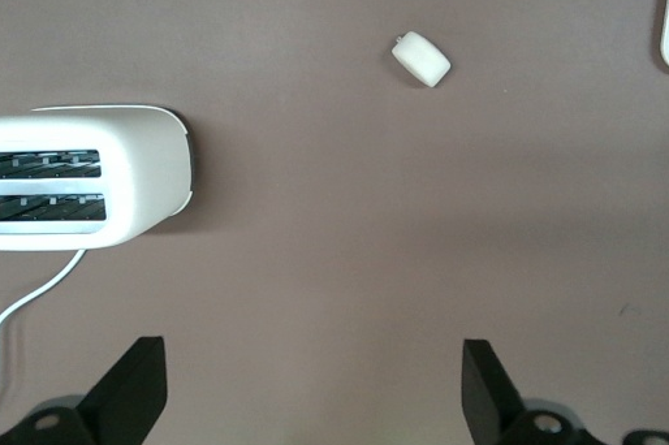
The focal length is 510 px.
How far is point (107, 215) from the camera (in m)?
0.476
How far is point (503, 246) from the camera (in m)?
0.621
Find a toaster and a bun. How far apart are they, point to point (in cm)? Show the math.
Toaster: at (55, 178), depth: about 47.5 cm
Bun: at (421, 59), depth: about 55.8 cm
Gap in the image plane: about 38.2 cm
Depth gap = 55.8 - 47.5 = 8.3 cm
Total distance = sqrt(gap in the image plane^2 + depth gap^2) = sqrt(38.2^2 + 8.3^2) = 39.1 cm
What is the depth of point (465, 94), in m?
0.591
